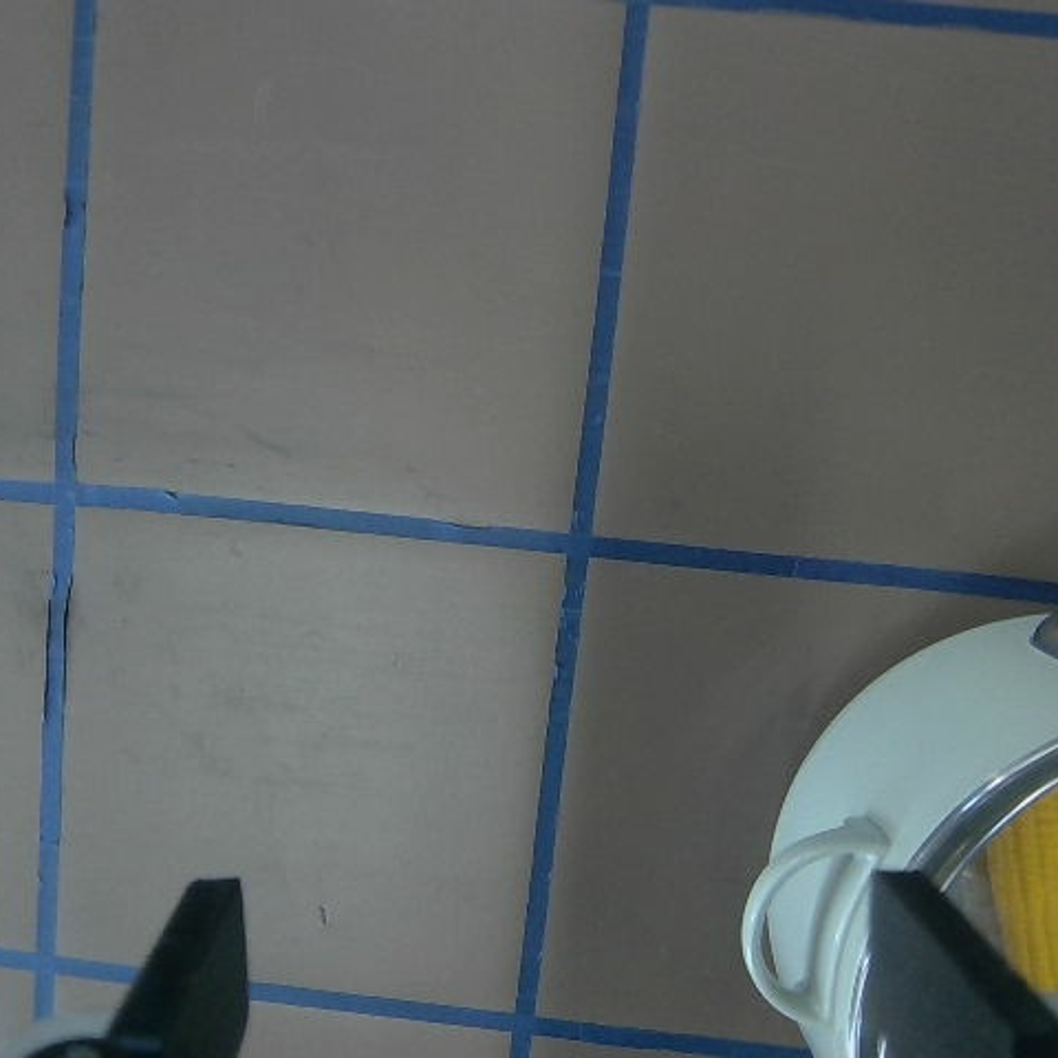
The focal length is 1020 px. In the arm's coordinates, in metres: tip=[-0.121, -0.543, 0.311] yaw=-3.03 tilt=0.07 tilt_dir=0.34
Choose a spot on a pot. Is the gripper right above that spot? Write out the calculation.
Pot: at (904, 750)
Going straight down, the gripper lands at: (542, 575)
Gap right in the image ≈ 0.133 m
Gap up in the image ≈ -0.050 m
Image right, in the arm's axes = (cos(yaw), sin(yaw)) = (cos(-3.03), sin(-3.03)) = (-0.994, -0.111)
Image up, in the arm's axes = (-sin(yaw), cos(yaw)) = (0.111, -0.994)
Move = gap right * image right + gap up * image up = 0.133 * (-0.994, -0.111) + (-0.050) * (0.111, -0.994) = (-0.138, 0.035) m
New position = tip + move = (-0.121, -0.543) + (-0.138, 0.035) = (-0.259, -0.508) m
Distance to move = sqrt((-0.138)^2 + 0.035^2) = 0.142 m
Lined up (within 0.02 m)? 0.142 >= 0.02, so no
